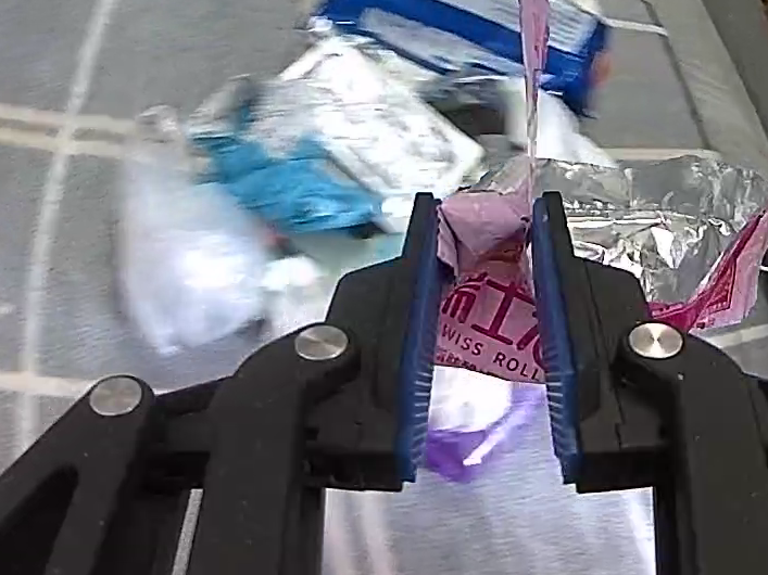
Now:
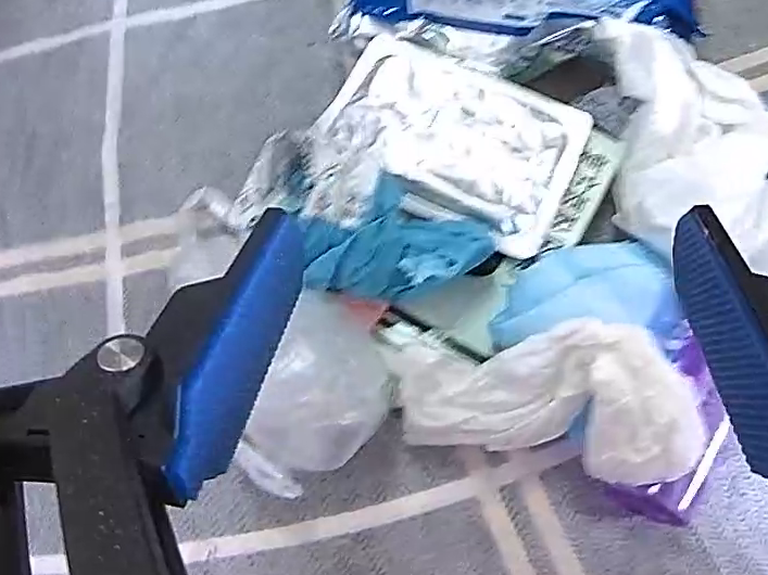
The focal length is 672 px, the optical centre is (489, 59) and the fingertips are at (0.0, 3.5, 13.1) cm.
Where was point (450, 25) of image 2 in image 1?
[389, 49]
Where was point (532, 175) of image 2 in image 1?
[421, 176]
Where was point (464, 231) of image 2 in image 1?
[359, 197]
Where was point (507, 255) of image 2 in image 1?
[384, 229]
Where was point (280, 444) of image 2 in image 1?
[170, 311]
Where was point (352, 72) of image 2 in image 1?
[302, 58]
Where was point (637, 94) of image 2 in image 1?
[521, 143]
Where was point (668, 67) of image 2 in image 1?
[551, 126]
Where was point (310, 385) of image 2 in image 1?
[206, 271]
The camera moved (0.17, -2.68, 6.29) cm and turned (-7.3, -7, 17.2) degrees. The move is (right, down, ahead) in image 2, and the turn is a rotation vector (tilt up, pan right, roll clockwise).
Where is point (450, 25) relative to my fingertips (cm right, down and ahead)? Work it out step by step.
In image 1: (389, 49)
Lens distortion: small
Without the rotation = (389, 49) rotated by (7.3, 7, -17.2) degrees = (459, -18)
Shift in y = -18 - 25 = -43 px
Pixels from centre = -18 - 59 = -77 px
Depth = (focal length · move down - pixels from centre · move ahead) / shift = (672 · (-2.68) - (-77) · 6.29) / (-43) = (-1800.96 - (-484.33)) / (-43) = -1316.63 / (-43) = 30.6 cm
Right of the camera = (x - centre x) · depth / focal length = (450 - 489) · 30.6 / 672 = -1.8 cm
Down from the camera = (y - centre y) · depth / focal length = (25 - 59) · 30.6 / 672 = -1.5 cm
From the fingertips = (right, down, depth) - fingertips = (-1.8, -1.5, 30.6) - (0.0, 3.5, 13.1) = (-1.8, -5.0, 17.5) cm
Between the fingers? no
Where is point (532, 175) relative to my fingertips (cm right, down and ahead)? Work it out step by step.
In image 1: (421, 176)
Lens distortion: small
Without the rotation = (421, 176) rotated by (7.3, 7, -17.2) degrees = (527, 93)
Shift in y = 93 - 175 = -82 px
Pixels from centre = 93 - 59 = 34 px
Depth = (focal length · move down - pixels from centre · move ahead) / shift = (672 · (-2.68) - 34 · 6.29) / (-82) = (-1800.96 - 213.86) / (-82) = -2014.82 / (-82) = 24.6 cm
Right of the camera = (x - centre x) · depth / focal length = (532 - 489) · 24.6 / 672 = 1.6 cm
Down from the camera = (y - centre y) · depth / focal length = (175 - 59) · 24.6 / 672 = 4.2 cm
From the fingertips = (right, down, depth) - fingertips = (1.6, 4.2, 24.6) - (0.0, 3.5, 13.1) = (1.6, 0.7, 11.5) cm
Between the fingers? no
